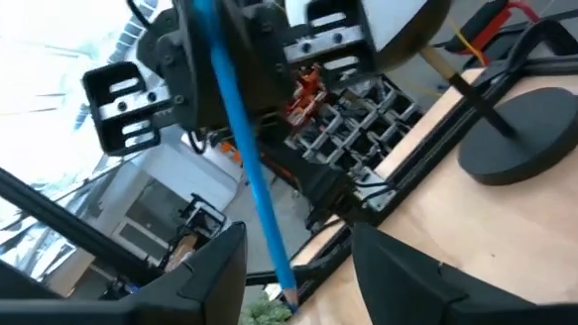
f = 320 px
Left or right of the claw is the blue pen?
Left.

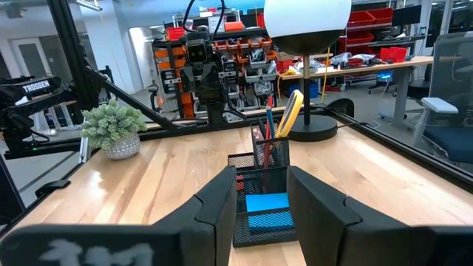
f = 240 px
Left or right of the claw is the blue pen?
Right.

